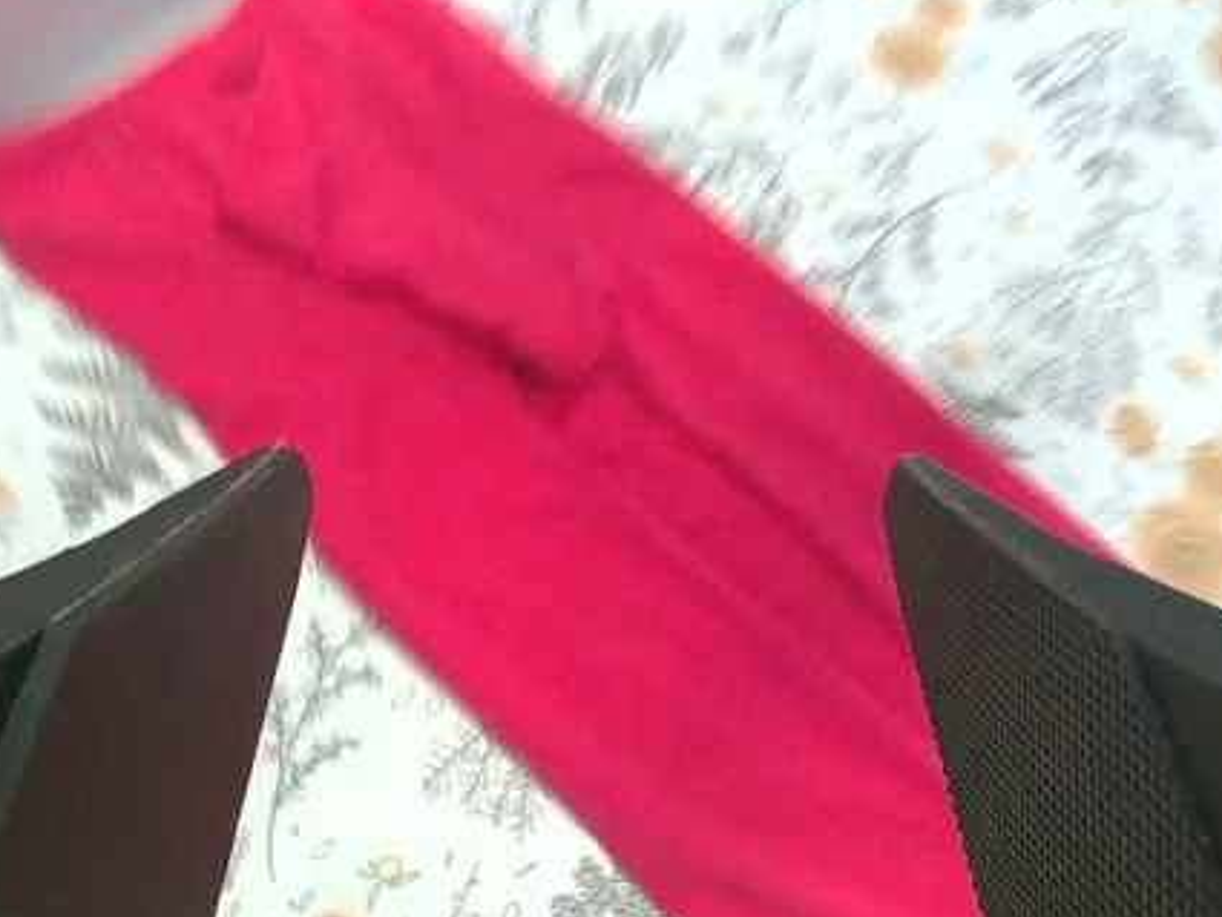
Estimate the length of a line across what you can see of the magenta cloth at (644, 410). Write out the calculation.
True span ≈ 21.7 cm
Edge pixels: (412, 648), (778, 274)
Span in pixels = √((778 − 412)² + (648 − 274)²) = 523 px
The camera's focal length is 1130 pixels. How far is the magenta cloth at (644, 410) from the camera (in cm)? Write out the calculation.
Distance from the camera = focal length × true span / span in pixels = 1130 × 21.7 / 523 = 46.9 cm
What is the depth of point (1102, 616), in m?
0.089
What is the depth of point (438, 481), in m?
0.430
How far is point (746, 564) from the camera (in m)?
0.432
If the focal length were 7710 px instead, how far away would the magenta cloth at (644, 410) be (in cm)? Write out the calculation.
Distance from the camera = focal length × true span / span in pixels = 7710 × 21.7 / 523 = 319.9 cm
